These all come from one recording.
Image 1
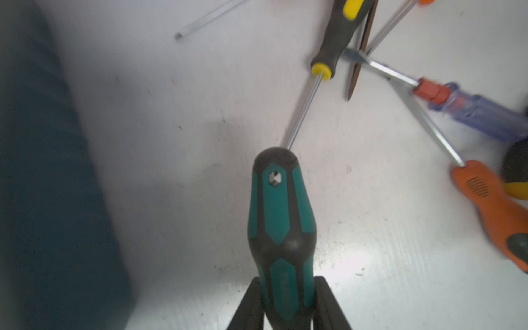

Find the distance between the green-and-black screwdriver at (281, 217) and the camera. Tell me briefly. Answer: About 7.1 centimeters from the camera.
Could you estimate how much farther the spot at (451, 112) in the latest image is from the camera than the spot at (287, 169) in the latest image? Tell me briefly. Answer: 6.8 centimeters behind.
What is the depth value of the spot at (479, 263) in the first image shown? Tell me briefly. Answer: It's roughly 15.2 centimeters from the lens.
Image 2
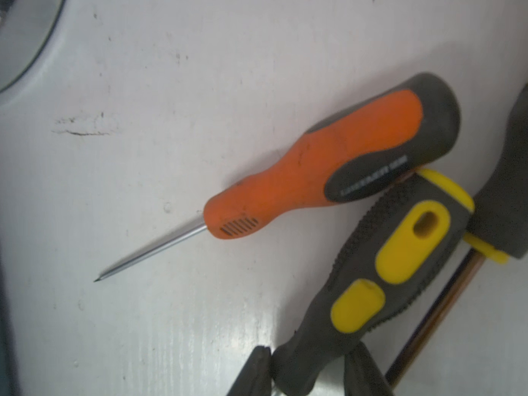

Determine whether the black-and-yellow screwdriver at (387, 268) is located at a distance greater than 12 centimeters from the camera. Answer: No.
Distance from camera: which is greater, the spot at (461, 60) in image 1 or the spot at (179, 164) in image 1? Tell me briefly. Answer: The more distant is the spot at (461, 60) in image 1.
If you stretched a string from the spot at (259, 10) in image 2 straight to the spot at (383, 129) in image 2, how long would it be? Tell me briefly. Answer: It comes to 6.9 centimeters.
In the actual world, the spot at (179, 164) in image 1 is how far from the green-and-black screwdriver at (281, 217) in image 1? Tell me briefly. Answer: Roughly 8.8 centimeters in a straight line.
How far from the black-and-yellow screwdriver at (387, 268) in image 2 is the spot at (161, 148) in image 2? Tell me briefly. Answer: Approximately 10.1 centimeters.
